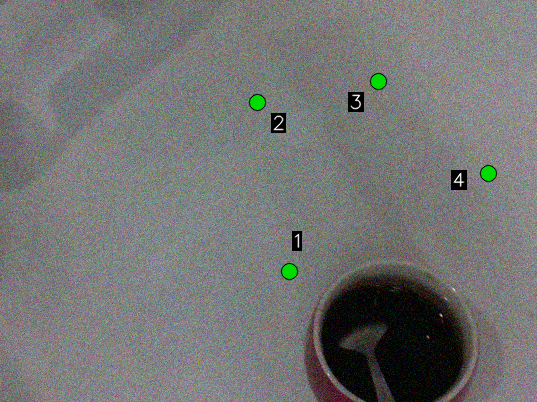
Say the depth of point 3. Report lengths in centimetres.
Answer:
About 44.6 cm.
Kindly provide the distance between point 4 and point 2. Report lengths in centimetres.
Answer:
About 18.5 cm.
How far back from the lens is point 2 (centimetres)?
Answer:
About 44.9 cm.
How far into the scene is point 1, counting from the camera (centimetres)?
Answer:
About 37.9 cm.
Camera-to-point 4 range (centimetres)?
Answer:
About 39.9 cm.
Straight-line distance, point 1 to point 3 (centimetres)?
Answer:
About 17.7 cm.
